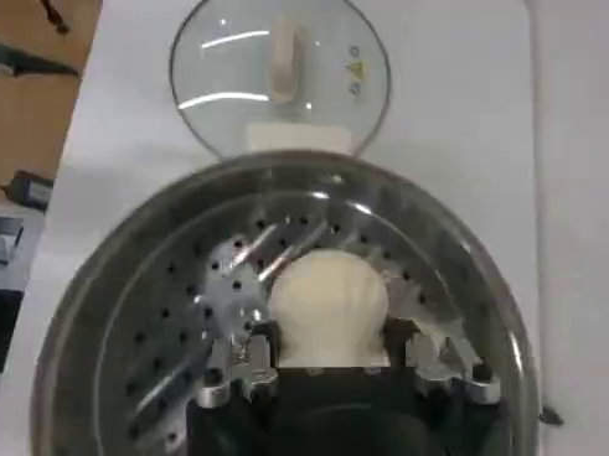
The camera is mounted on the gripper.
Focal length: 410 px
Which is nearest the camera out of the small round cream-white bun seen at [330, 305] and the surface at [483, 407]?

It looks like the surface at [483, 407] is nearer.

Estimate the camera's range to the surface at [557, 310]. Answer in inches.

I'd say 18.7 in.

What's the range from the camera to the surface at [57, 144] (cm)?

Roughly 121.9 cm.

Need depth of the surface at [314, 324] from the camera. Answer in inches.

7.4 in from the camera.

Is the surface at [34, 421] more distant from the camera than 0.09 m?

yes

